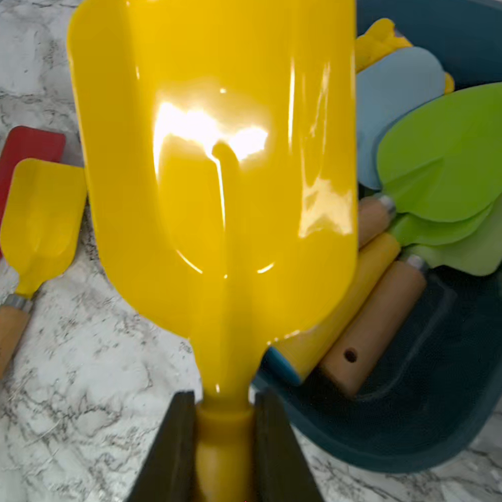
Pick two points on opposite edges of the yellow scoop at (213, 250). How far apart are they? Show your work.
True size ≈ 7.7 cm
Edge pixels: (104, 267), (355, 230)
Size in pixels = √((355 − 104)² + (267 − 230)²) = 254 px
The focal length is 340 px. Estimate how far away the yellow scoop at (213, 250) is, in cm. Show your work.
Depth = focal length × true size ÷ size in pixels = 340 × 7.7 ÷ 254 = 10.3 cm
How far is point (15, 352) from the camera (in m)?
0.252
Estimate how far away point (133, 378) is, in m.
0.229
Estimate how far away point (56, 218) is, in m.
0.266
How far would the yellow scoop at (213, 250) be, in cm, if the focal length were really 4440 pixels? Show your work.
Depth = focal length × true size ÷ size in pixels = 4440 × 7.7 ÷ 254 = 134.6 cm
